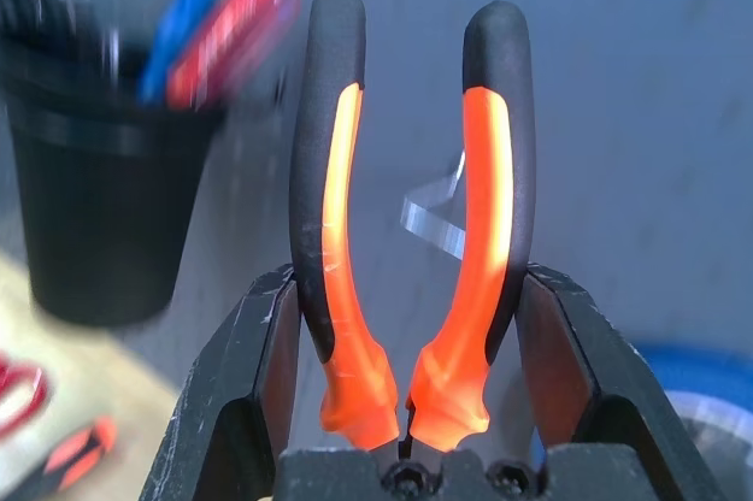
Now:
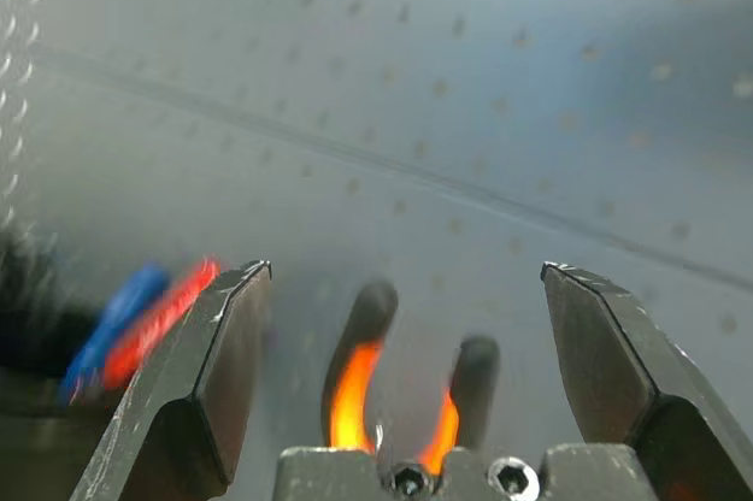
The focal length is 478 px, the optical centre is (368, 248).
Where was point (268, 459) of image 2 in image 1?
hidden
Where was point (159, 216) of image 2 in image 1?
out of view
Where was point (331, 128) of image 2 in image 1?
out of view
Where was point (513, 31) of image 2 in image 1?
out of view
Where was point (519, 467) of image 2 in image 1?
on the gripper
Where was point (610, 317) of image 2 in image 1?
on the gripper
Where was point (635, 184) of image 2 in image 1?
out of view
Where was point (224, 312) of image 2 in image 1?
on the gripper
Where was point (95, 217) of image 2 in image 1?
out of view
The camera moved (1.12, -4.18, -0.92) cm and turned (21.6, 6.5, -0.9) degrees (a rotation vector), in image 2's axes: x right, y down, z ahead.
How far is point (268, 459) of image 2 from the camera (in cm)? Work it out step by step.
In image 1: hidden, so can't triangulate
Depth ≈ 23.9 cm
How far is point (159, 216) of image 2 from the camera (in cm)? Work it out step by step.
In image 1: out of view, so can't triangulate
Depth ≈ 26.3 cm
